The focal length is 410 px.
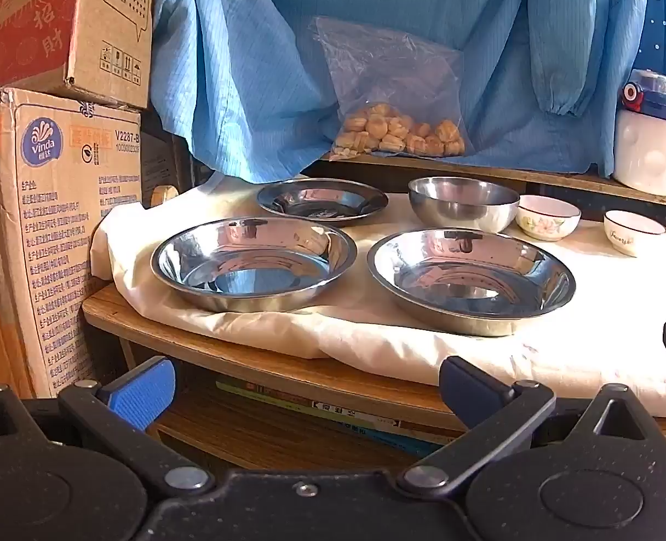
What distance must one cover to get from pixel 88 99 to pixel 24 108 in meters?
0.092

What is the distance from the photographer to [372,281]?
32.5 centimetres

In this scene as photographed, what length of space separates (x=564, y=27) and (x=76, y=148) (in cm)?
55.5

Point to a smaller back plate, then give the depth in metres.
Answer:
(322, 203), 0.523 metres

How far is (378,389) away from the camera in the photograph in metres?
0.220

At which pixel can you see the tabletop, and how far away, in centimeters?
[302, 365], 23.8 centimeters

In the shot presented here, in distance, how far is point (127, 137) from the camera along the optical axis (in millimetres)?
360

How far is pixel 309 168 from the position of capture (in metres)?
0.570

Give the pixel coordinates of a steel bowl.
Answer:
[464, 203]

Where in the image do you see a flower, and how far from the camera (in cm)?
(547, 217), 40.3 cm

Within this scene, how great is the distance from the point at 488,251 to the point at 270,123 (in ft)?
1.135

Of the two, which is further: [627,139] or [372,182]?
[372,182]

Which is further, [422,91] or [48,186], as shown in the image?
[422,91]

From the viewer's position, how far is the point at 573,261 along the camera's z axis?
37.0 centimetres

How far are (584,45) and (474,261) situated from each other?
33.5cm

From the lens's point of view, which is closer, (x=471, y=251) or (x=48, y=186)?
(x=48, y=186)

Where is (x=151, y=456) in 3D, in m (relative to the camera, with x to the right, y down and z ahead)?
(-0.033, 0.035, 0.064)

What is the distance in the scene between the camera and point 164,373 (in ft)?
0.407

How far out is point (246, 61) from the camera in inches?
18.45

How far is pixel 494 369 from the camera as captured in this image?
0.665 feet

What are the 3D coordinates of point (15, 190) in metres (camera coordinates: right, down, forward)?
(-0.213, -0.053, 0.210)
